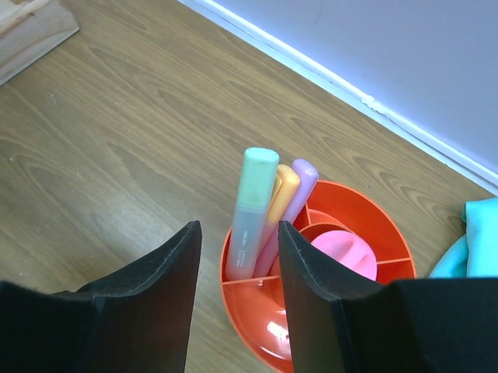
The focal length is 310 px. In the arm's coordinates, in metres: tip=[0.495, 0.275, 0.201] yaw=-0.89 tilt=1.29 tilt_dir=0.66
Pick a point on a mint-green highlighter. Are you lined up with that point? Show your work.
Mint-green highlighter: at (260, 165)
Going straight down, the gripper lands at: (236, 264)
Gap right in the picture ≈ 0.015 m
Gap up in the picture ≈ 0.051 m
Picture right, in the arm's axes = (cos(yaw), sin(yaw)) = (cos(-0.89), sin(-0.89)) = (0.629, -0.777)
Picture up, in the arm's axes = (-sin(yaw), cos(yaw)) = (0.777, 0.629)
Move = gap right × picture right + gap up × picture up = 0.015 × (0.629, -0.777) + 0.051 × (0.777, 0.629) = (0.049, 0.020) m
Goal = tip + move = (0.495, 0.275) + (0.049, 0.020) = (0.544, 0.295) m
Length of the move = √(0.049² + 0.020²) = 0.053 m
Lined up (within 0.02 m)? 0.053 ≥ 0.02, so no
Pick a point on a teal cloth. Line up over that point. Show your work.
Teal cloth: at (472, 256)
Going straight down, the gripper lands at: (236, 264)
Gap right in the picture ≈ 0.237 m
Gap up in the picture ≈ 0.014 m
Picture right, in the arm's axes = (cos(yaw), sin(yaw)) = (cos(-0.89), sin(-0.89)) = (0.629, -0.777)
Picture up, in the arm's axes = (-sin(yaw), cos(yaw)) = (0.777, 0.629)
Move = gap right × picture right + gap up × picture up = 0.237 × (0.629, -0.777) + 0.014 × (0.777, 0.629) = (0.160, -0.175) m
Goal = tip + move = (0.495, 0.275) + (0.160, -0.175) = (0.655, 0.100) m
Length of the move = √(0.160² + (-0.175)²) = 0.237 m
Already lined up (within 0.02 m)? 0.237 ≥ 0.02, so no
